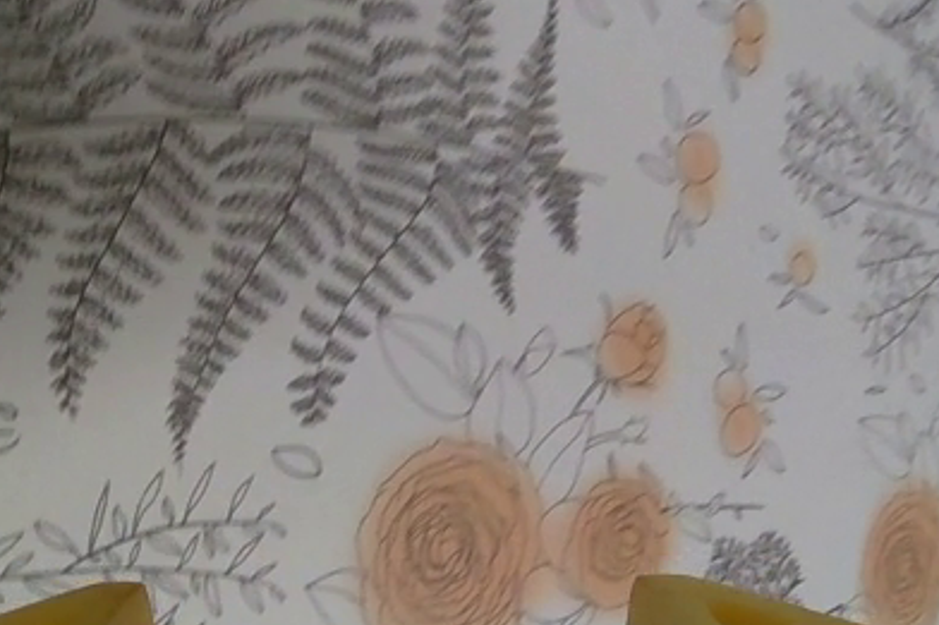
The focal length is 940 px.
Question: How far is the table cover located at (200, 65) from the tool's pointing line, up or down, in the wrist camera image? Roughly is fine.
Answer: Up by 38 mm

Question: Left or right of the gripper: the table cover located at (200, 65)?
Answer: Left

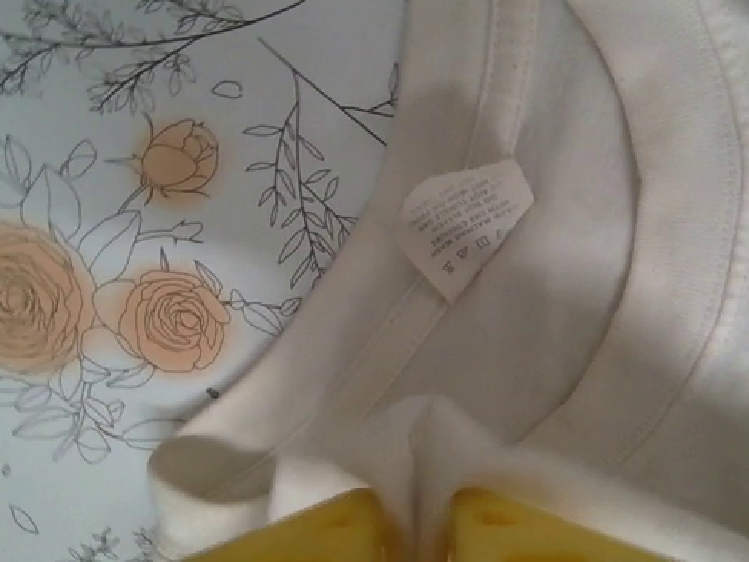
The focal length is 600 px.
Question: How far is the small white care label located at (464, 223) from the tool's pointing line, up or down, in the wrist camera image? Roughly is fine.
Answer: Up by 26 mm

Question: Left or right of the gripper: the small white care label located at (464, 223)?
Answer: Right

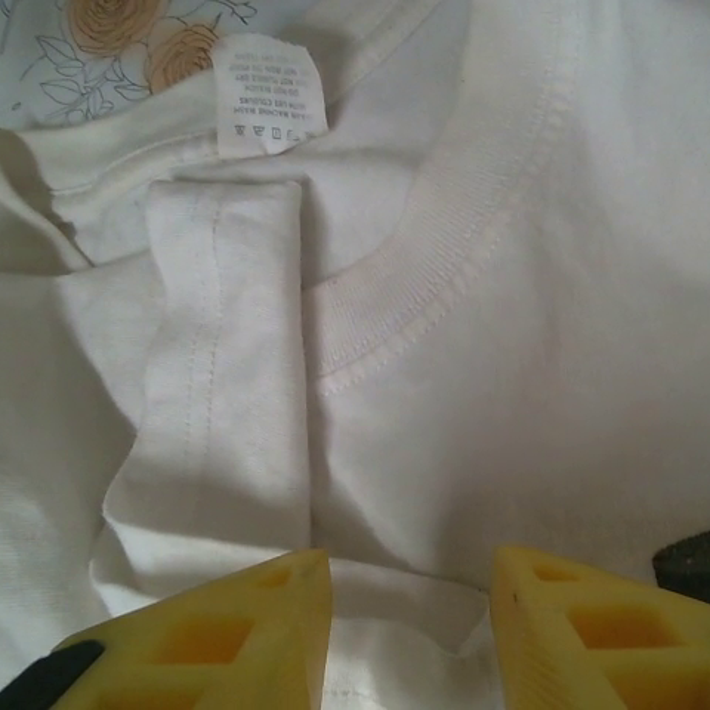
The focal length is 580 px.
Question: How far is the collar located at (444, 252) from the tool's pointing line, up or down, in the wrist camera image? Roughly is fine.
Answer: Up by 37 mm

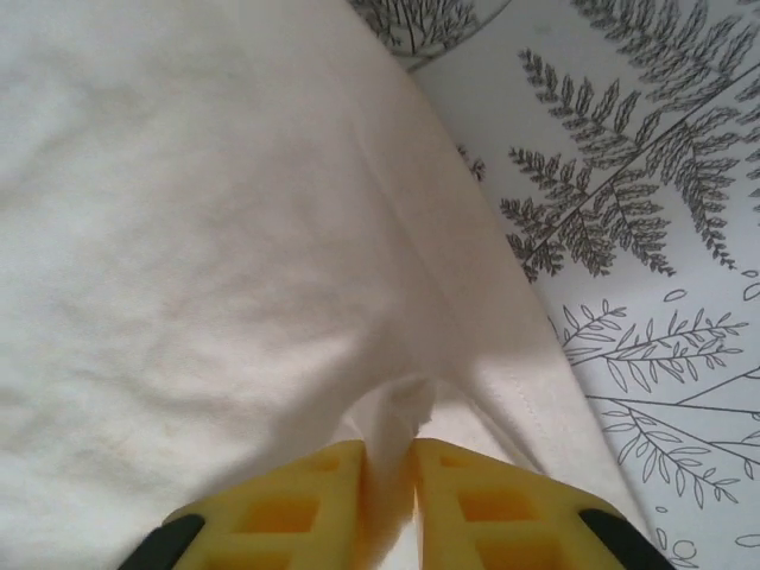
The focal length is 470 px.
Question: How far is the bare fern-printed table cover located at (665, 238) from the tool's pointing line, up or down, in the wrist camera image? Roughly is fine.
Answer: Up by 36 mm

